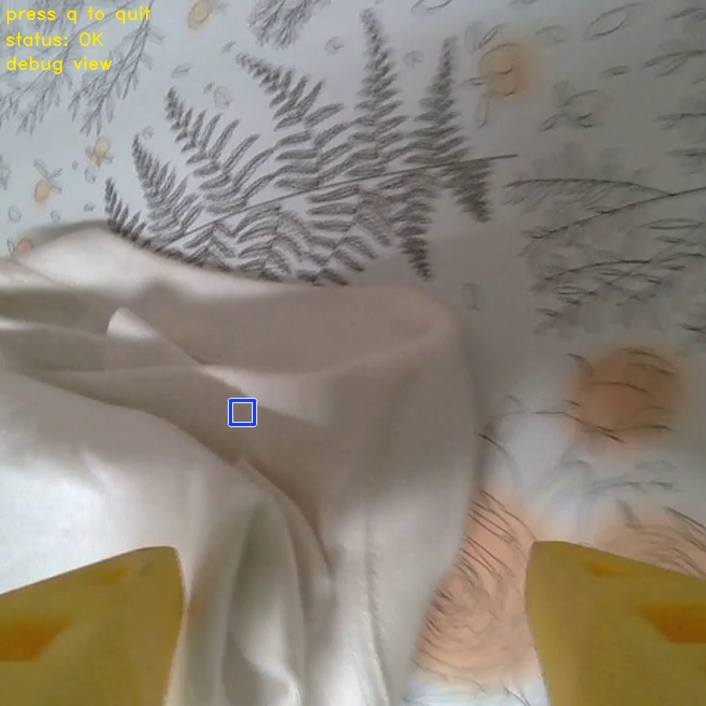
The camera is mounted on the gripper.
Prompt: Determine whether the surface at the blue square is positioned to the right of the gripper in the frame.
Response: no

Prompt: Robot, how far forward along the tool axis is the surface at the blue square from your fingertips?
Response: about 0.046 m

